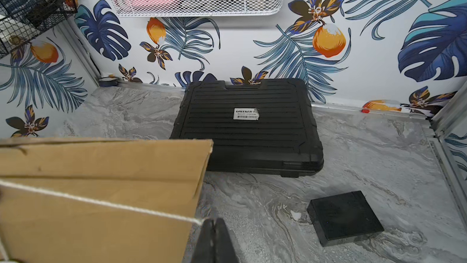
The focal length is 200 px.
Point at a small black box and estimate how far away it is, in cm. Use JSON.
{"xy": [344, 218], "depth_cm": 37.5}
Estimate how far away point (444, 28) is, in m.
0.430
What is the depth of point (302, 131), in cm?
47.4
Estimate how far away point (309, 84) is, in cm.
62.6
